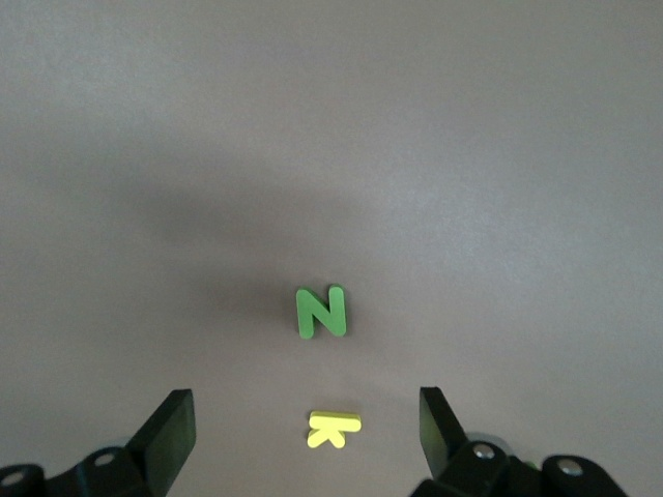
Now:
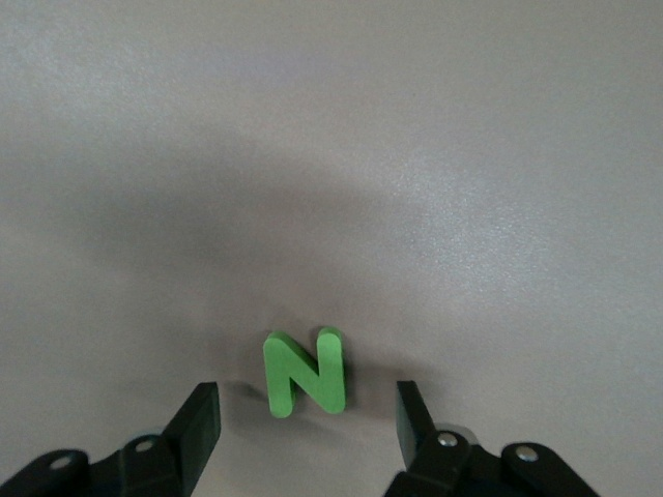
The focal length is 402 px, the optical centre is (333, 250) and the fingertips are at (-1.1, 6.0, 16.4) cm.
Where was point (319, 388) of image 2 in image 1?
[330, 320]
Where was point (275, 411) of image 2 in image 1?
[302, 335]
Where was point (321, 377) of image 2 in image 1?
[331, 314]
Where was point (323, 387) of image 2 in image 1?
[332, 320]
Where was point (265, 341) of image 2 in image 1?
[296, 291]
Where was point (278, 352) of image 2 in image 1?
[305, 298]
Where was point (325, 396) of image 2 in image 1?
[334, 325]
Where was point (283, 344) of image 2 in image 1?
[308, 293]
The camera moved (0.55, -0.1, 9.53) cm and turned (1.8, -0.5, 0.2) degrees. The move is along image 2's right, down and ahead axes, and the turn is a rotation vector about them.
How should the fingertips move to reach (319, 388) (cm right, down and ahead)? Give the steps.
Same point in image 1: (330, 320)
Lens distortion: small
Without the rotation = (330, 320) rotated by (-1.8, 0.5, -0.2) degrees = (334, 333)
Parallax in y = 333 - 388 = -55 px
Pixels from centre = 333 - 250 = 83 px
Depth = (focal length * move down - pixels from centre * move ahead) / parallax = (402 * (-0.1) - 83 * 9.53) / (-55) = (-40.2 - 790.99) / (-55) = -831.19 / (-55) = 15.1 cm
Right of the camera = (x - centre x) * depth / focal length = (319 - 333) * 15.1 / 402 = -0.5 cm
Down from the camera = (y - centre y) * depth / focal length = (388 - 250) * 15.1 / 402 = 5.2 cm
Offset = (right, down, depth) - fingertips = (-0.5, 5.2, 15.1) - (-1.1, 6.0, 16.4) = (0.6, -0.8, -1.3) cm
Between the fingers? yes
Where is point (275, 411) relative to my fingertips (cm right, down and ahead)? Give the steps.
Same point in image 1: (302, 335)
Lens distortion: small
Without the rotation = (302, 335) rotated by (-1.8, 0.5, -0.2) degrees = (306, 348)
Parallax in y = 348 - 411 = -63 px
Pixels from centre = 348 - 250 = 98 px
Depth = (focal length * move down - pixels from centre * move ahead) / parallax = (402 * (-0.1) - 98 * 9.53) / (-63) = (-40.2 - 933.94) / (-63) = -974.14 / (-63) = 15.5 cm
Right of the camera = (x - centre x) * depth / focal length = (275 - 333) * 15.5 / 402 = -2.2 cm
Down from the camera = (y - centre y) * depth / focal length = (411 - 250) * 15.5 / 402 = 6.2 cm
Offset = (right, down, depth) - fingertips = (-2.2, 6.2, 15.5) - (-1.1, 6.0, 16.4) = (-1.1, 0.2, -0.9) cm
Between the fingers? yes
